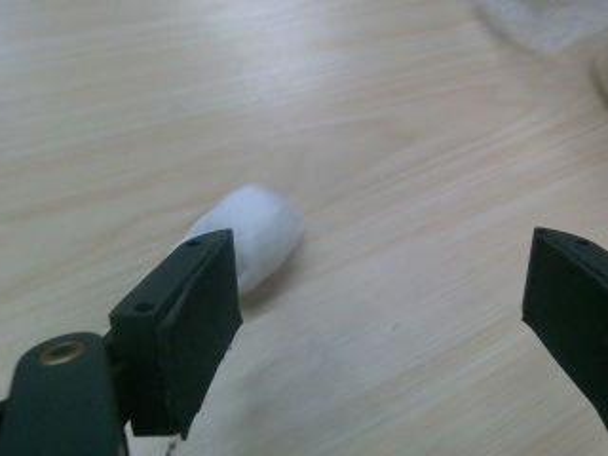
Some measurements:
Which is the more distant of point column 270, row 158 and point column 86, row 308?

point column 270, row 158

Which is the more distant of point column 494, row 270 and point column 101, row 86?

point column 101, row 86

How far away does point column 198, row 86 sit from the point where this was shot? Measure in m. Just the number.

0.217

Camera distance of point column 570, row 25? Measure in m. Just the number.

0.229

